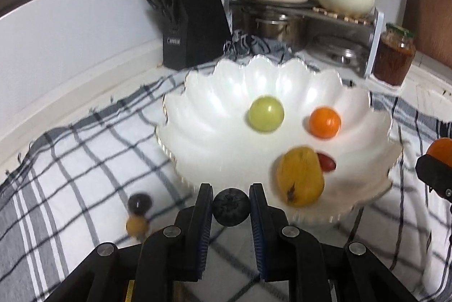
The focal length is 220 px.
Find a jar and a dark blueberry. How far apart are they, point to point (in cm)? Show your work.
Jar: at (393, 58), depth ≈ 39.0 cm
Dark blueberry: at (230, 207), depth ≈ 11.7 cm
Gap across the image ≈ 43.3 cm
Depth gap = 39.0 - 11.7 = 27.3 cm
Straight-line distance = sqrt(gap across the image^2 + depth gap^2) = sqrt(43.3^2 + 27.3^2) = 51.2 cm
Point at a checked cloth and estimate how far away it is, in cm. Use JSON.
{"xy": [63, 163], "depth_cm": 26.7}
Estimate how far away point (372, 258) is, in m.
0.053
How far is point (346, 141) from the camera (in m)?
0.276
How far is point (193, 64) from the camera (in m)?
0.461
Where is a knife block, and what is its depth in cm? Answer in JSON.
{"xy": [193, 22], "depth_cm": 40.4}
